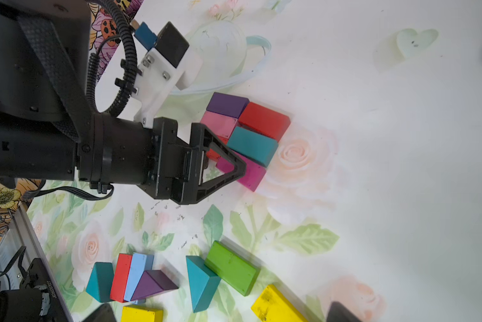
What's the camera's distance to the red block seen at <260, 119>? (Unit: inches) Reply in plain English.

Looks like 11 inches.

Compute the depth of the teal block seen at <204, 281> in camera coordinates. (Unit: inches) Reply in plain English.

About 9 inches.

